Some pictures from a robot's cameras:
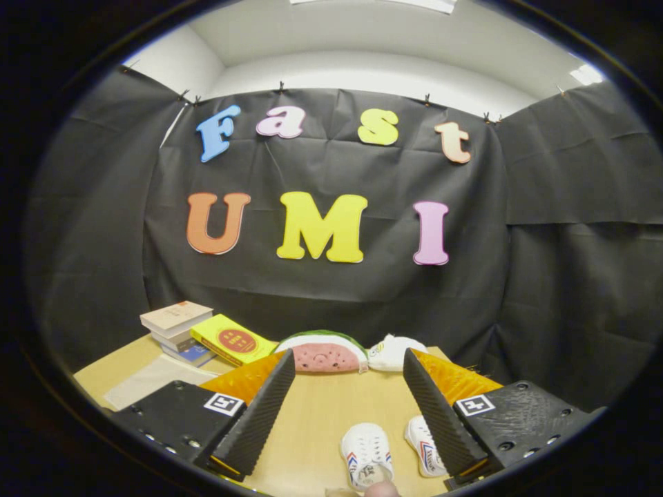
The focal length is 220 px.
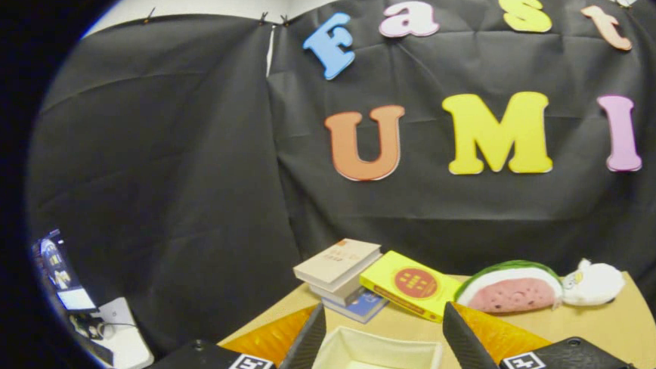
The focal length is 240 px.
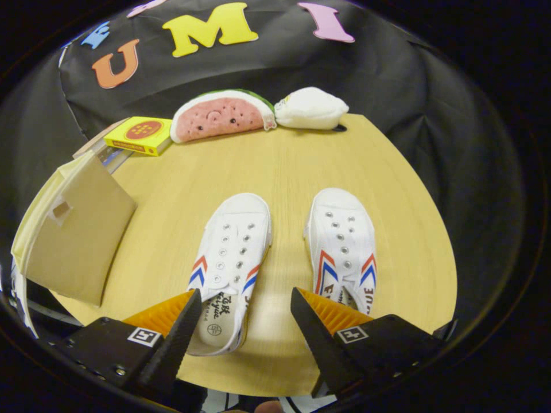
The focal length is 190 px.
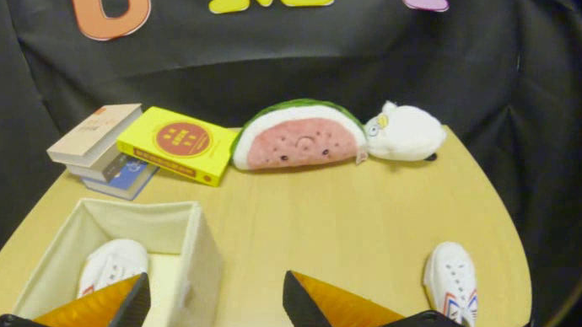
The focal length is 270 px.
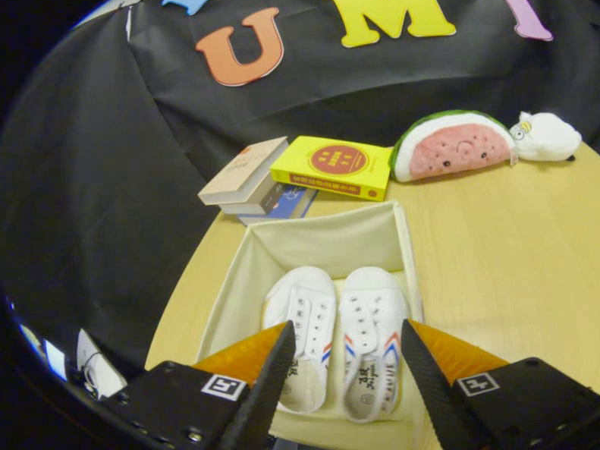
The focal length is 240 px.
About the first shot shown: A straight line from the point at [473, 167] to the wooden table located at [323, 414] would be 1293 mm long.
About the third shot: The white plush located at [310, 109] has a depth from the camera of 393 mm.
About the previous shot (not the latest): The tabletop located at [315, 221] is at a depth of 495 mm.
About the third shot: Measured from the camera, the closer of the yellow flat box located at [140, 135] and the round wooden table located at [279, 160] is the round wooden table.
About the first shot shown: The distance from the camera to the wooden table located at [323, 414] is 384 mm.
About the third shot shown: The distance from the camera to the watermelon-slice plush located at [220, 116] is 419 mm.
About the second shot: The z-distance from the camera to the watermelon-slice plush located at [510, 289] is 419 mm.
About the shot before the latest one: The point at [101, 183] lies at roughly 547 mm from the camera.
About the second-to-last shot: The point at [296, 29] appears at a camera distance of 712 mm.
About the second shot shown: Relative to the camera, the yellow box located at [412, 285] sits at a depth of 585 mm.
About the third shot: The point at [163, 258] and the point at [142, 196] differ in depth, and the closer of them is the point at [163, 258].
